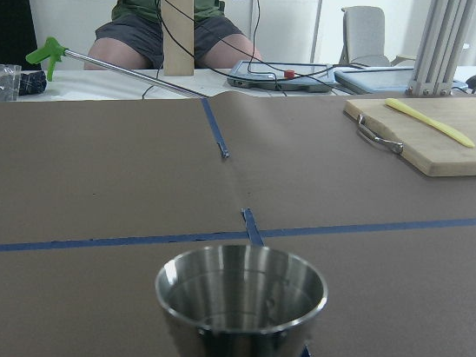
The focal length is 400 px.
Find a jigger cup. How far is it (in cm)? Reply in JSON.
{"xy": [241, 304], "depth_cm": 18.8}
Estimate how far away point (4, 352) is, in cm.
23.6
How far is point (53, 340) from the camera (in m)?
0.24
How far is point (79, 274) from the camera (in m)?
0.30
